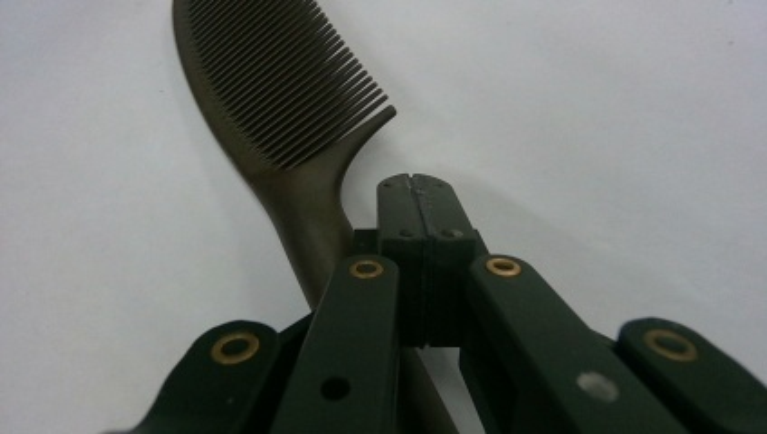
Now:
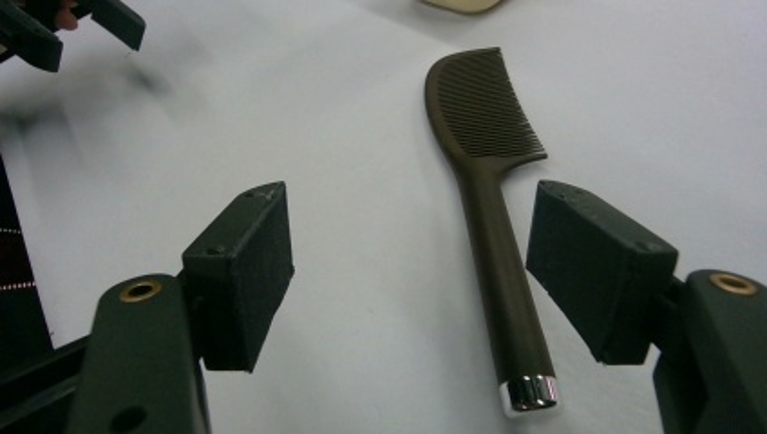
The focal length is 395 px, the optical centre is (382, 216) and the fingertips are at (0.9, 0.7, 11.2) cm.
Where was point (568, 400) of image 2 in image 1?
out of view
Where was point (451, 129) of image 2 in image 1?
[241, 129]
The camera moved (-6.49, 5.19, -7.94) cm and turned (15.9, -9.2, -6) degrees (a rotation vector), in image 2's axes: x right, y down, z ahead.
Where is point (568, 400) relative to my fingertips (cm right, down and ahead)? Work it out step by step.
In image 1: out of view, so can't triangulate
Estimated depth ≈ 13.7 cm
Right of the camera = (x - centre x) · depth / focal length = (568 - 382) · 13.7 / 395 = 6.5 cm
Down from the camera = (y - centre y) · depth / focal length = (400 - 216) · 13.7 / 395 = 6.4 cm
From the fingertips = (right, down, depth) - fingertips = (6.5, 6.4, 13.7) - (0.9, 0.7, 11.2) = (5.6, 5.7, 2.5) cm
Would closing now pinch that exact spot? no
